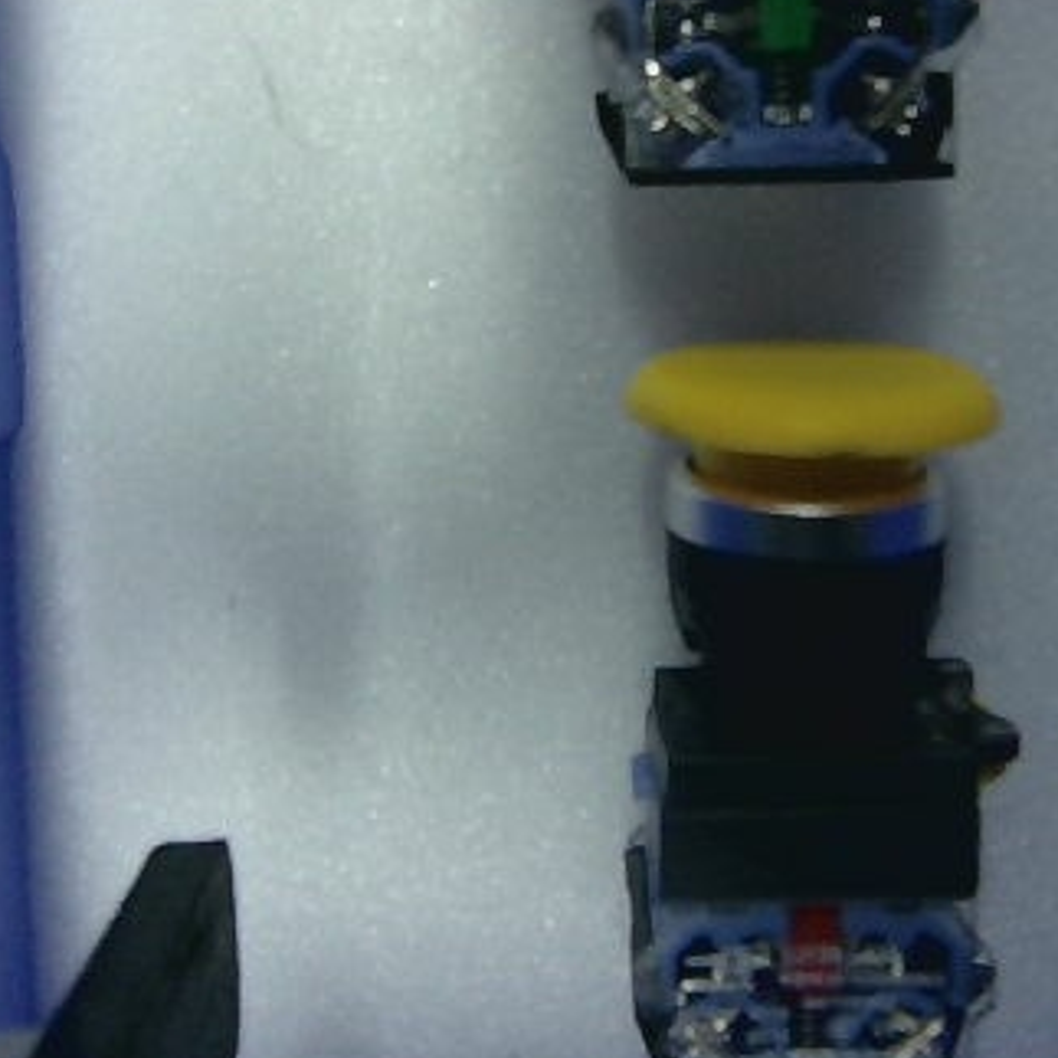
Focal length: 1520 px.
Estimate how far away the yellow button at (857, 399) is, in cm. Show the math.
Real size ≈ 4.2 cm
Opposite edges: (627, 399), (997, 399)
Size in pixels = 997 − 627 = 370 px
Depth = focal length × real size ÷ size in pixels = 1520 × 4.2 ÷ 370 = 17.3 cm
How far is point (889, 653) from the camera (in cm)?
15.6
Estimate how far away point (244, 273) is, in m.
0.178
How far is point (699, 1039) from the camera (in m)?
0.158
